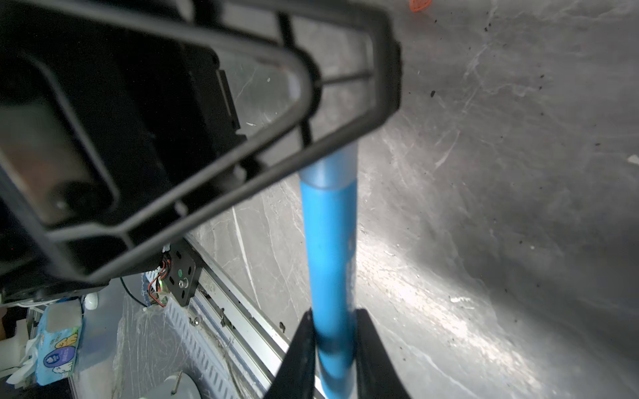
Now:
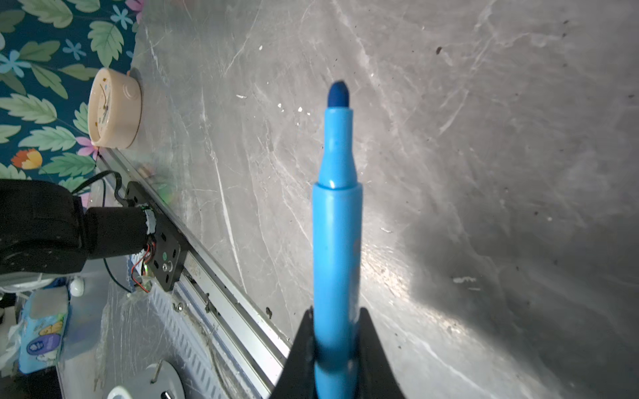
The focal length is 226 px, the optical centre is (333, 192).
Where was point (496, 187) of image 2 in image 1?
[486, 218]
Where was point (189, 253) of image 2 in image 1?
[203, 270]
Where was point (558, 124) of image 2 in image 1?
[537, 165]
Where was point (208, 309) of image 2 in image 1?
[223, 323]
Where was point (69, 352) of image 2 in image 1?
[84, 364]
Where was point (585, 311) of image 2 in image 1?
[564, 328]
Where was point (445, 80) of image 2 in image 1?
[439, 121]
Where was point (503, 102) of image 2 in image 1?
[490, 143]
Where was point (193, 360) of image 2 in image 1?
[210, 371]
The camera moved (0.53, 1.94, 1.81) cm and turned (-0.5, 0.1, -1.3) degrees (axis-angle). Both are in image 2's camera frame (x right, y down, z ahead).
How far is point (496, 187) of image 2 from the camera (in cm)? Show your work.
In image 1: (486, 218)
Lens distortion: small
Without the rotation = (486, 218) rotated by (0.5, -0.1, 1.3) degrees = (485, 219)
Parallax in y = 219 - 187 = 32 px
Pixels from centre = 219 - 192 = 27 px
Depth = (focal length · move down - pixels from centre · move ahead) / parallax = (226 · 1.94 - 27 · 1.81) / 32 = (438.44 - 48.87) / 32 = 389.57 / 32 = 12.2 cm
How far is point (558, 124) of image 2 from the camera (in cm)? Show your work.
In image 1: (537, 165)
Lens distortion: small
Without the rotation = (537, 165) rotated by (0.5, -0.1, 1.3) degrees = (537, 168)
Parallax in y = 168 - 124 = 44 px
Pixels from centre = 168 - 192 = -24 px
Depth = (focal length · move down - pixels from centre · move ahead) / parallax = (226 · 1.94 - (-24) · 1.81) / 44 = (438.44 - (-43.44)) / 44 = 481.88 / 44 = 11.0 cm
